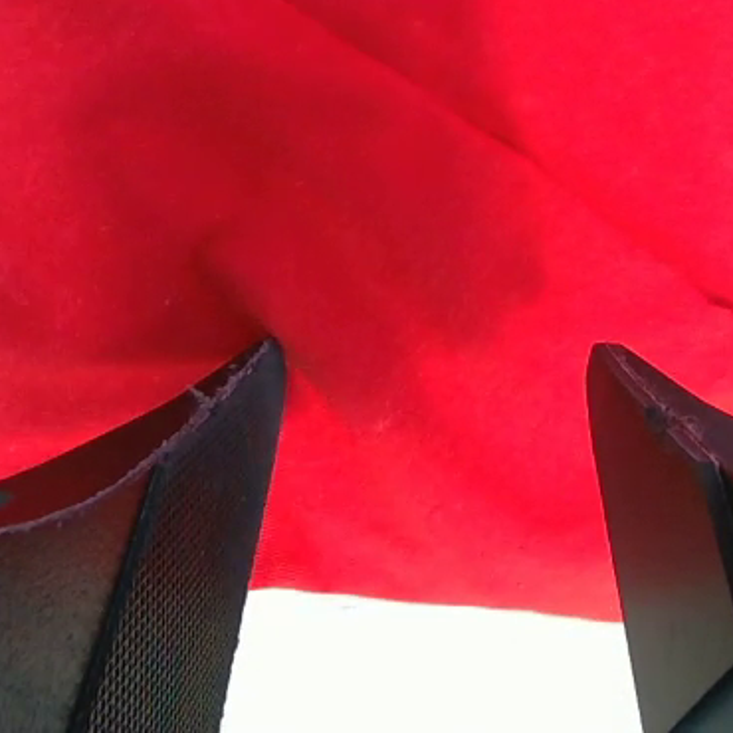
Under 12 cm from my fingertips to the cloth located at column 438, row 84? yes
